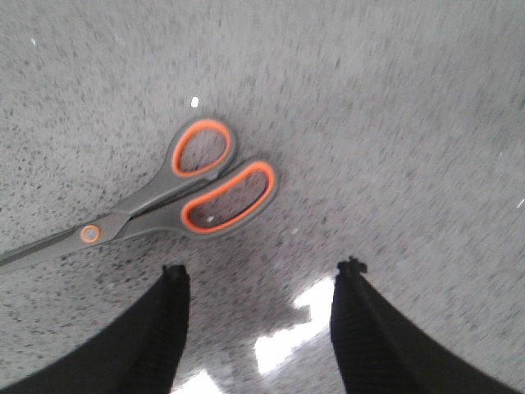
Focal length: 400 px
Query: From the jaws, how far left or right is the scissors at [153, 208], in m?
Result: left: 0.067
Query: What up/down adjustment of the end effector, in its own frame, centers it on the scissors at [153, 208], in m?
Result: down: 0.034
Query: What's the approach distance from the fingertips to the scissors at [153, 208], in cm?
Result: 13.6
